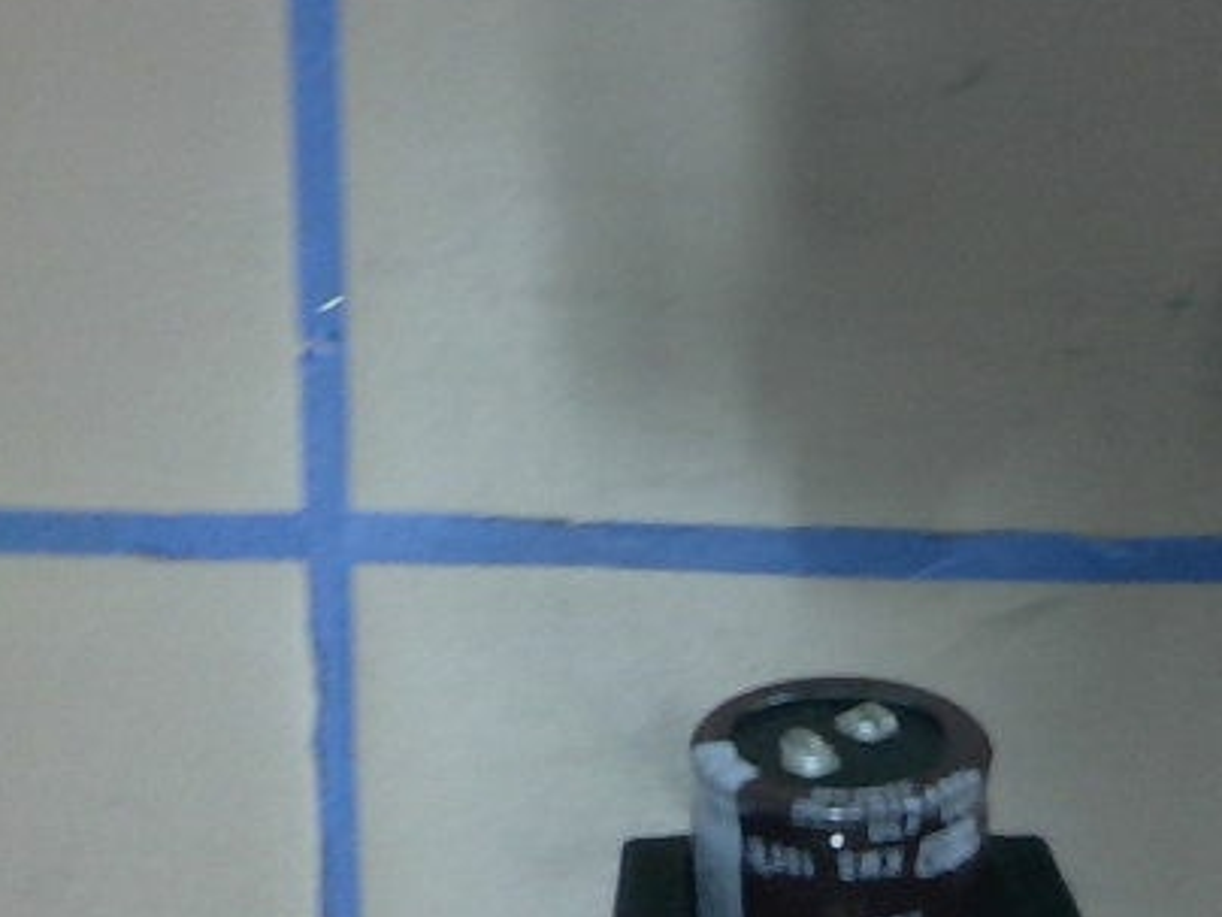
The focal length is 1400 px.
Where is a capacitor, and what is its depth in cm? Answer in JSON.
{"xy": [839, 794], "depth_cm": 13.2}
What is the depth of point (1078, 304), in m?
0.277
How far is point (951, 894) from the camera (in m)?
0.134
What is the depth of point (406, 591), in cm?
29.1
